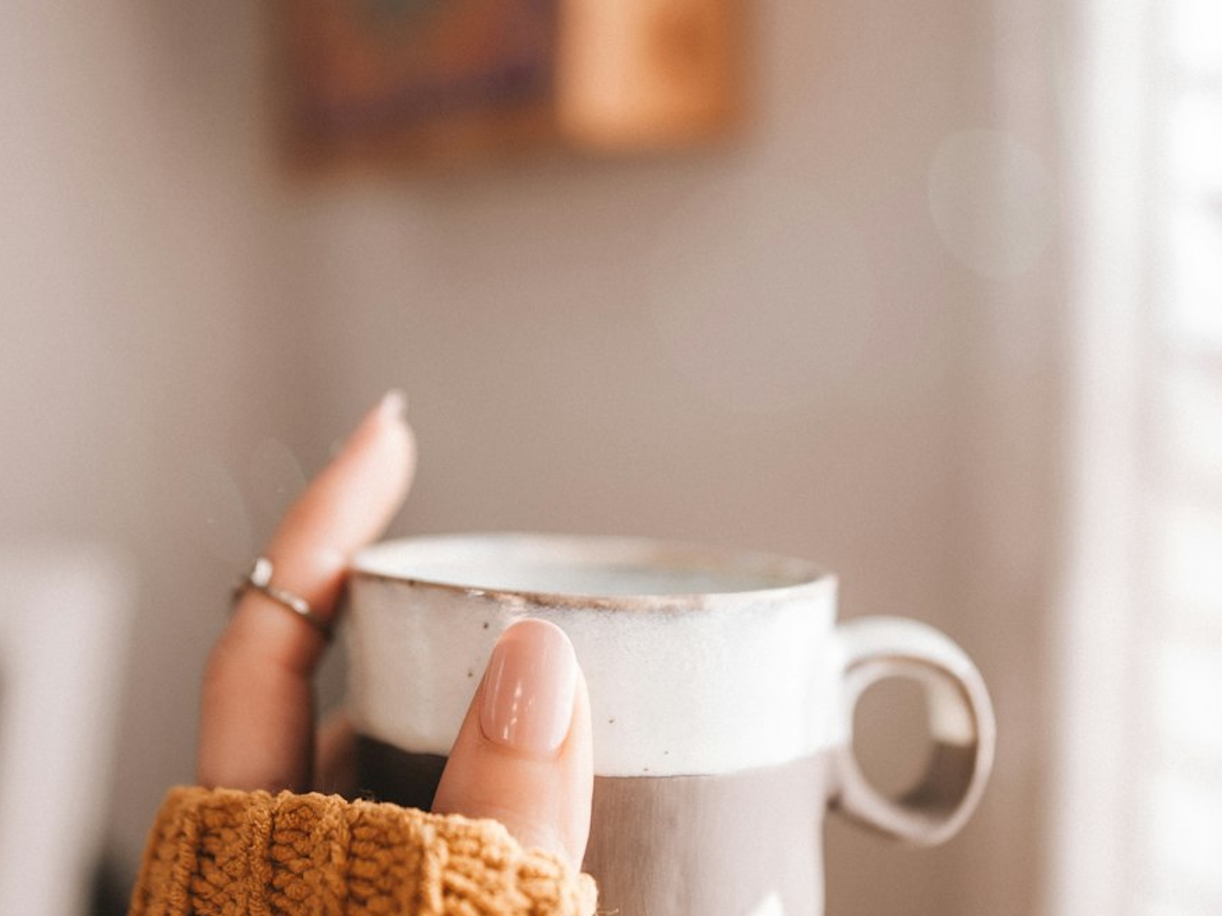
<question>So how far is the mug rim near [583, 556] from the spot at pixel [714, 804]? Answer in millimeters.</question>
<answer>80 millimeters.</answer>
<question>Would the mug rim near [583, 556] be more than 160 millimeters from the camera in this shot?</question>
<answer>Yes.</answer>
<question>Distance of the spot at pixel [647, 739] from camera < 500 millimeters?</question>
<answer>Yes.</answer>
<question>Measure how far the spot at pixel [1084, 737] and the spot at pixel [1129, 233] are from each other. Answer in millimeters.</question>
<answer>116 millimeters.</answer>
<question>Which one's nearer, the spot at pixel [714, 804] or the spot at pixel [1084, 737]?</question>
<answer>The spot at pixel [714, 804].</answer>
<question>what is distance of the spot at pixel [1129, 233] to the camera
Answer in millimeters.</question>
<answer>365 millimeters.</answer>
